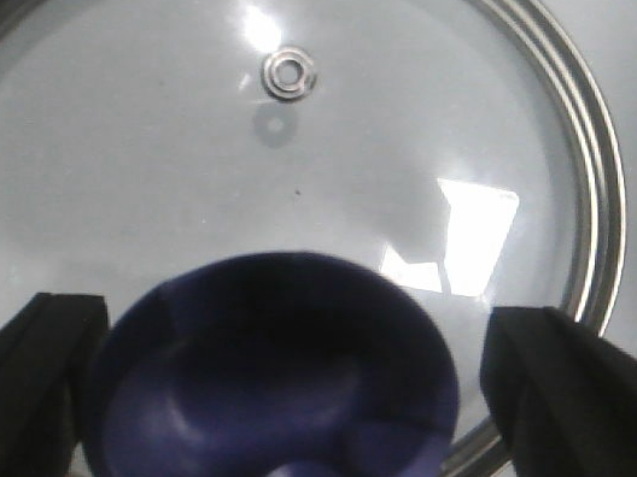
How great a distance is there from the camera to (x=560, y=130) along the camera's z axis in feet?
0.479

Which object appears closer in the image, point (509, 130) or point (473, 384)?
point (509, 130)

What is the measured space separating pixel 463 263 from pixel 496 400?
6.3cm

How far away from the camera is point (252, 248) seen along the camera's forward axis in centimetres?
15.2

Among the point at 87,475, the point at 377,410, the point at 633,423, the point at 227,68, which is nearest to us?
the point at 633,423

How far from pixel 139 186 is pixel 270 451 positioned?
7.0 centimetres

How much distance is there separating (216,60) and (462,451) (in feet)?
0.431

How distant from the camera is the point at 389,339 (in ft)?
0.345

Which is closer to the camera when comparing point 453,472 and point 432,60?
point 432,60

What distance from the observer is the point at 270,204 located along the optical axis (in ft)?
0.486

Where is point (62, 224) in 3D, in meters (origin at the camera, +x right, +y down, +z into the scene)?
(-0.063, -0.003, 0.144)

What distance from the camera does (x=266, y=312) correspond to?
0.102 metres

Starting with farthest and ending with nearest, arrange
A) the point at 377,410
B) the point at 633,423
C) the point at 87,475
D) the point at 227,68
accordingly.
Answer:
the point at 87,475 > the point at 227,68 > the point at 377,410 > the point at 633,423

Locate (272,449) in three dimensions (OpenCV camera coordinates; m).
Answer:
(-0.009, 0.039, 0.113)

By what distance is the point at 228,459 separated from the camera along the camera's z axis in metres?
0.111

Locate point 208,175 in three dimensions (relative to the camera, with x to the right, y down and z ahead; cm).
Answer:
(-2.7, -1.6, 14.4)

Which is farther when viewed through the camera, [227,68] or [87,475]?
[87,475]

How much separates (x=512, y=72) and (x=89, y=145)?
0.331ft

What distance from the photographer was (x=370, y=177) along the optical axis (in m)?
0.148

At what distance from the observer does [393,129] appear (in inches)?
5.65

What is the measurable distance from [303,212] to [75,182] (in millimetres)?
56

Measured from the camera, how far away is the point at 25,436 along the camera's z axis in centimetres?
7.4

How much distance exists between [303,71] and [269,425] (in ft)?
0.236
